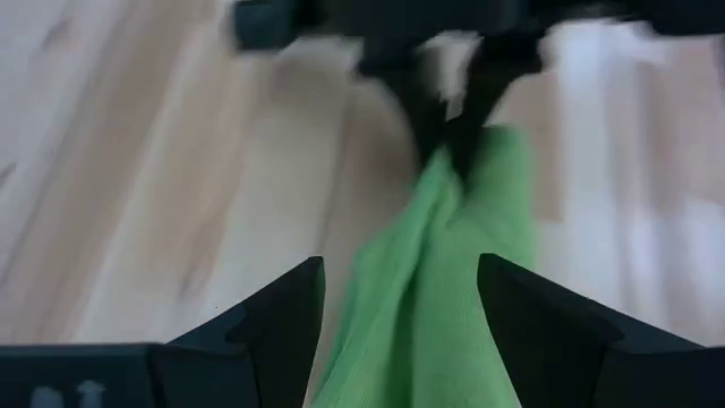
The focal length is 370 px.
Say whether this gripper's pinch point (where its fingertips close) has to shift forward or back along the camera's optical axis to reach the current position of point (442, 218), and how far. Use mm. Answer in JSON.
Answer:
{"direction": "forward", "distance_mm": 72}

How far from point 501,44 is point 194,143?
5.71 inches

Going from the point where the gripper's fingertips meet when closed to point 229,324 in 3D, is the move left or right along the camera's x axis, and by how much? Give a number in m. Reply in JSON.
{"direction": "left", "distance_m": 0.034}

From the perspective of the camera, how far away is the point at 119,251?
0.518 ft

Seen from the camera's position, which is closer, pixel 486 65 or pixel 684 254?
pixel 486 65

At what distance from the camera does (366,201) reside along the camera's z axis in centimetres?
18.7

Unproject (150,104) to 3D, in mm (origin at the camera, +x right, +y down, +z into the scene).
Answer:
(-106, -51, 180)

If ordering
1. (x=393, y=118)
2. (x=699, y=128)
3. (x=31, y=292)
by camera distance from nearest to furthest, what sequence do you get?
1. (x=31, y=292)
2. (x=393, y=118)
3. (x=699, y=128)

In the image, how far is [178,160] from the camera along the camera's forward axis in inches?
6.86

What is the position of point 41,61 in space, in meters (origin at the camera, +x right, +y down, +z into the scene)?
(-0.157, -0.071, 0.176)

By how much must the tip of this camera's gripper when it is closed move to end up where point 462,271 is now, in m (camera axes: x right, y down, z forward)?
(0.036, 0.011, 0.064)

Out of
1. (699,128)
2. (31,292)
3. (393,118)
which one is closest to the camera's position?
(31,292)

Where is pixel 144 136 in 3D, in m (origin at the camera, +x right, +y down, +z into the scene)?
(-0.106, -0.034, 0.174)

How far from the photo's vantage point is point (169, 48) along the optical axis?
191 mm

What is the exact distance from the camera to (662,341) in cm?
5.7

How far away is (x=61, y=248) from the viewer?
0.154 metres

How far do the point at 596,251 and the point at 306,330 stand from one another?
7.36 inches

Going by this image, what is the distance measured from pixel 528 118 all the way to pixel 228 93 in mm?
174

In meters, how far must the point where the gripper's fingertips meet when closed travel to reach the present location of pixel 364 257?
0.064

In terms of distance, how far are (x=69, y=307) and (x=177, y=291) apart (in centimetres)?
4.1

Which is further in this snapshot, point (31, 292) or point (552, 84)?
point (552, 84)

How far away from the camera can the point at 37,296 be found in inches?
5.80

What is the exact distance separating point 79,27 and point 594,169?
29.4 cm

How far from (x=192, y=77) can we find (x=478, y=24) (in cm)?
14.7

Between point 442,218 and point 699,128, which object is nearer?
point 442,218

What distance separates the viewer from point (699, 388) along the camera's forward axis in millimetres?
43

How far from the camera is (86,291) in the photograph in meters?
0.151
